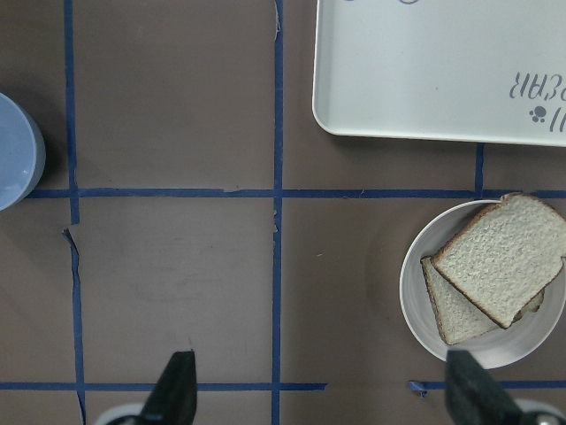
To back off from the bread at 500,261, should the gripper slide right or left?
Left.
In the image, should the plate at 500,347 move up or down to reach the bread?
Up.
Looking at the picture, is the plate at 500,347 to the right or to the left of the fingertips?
Right.
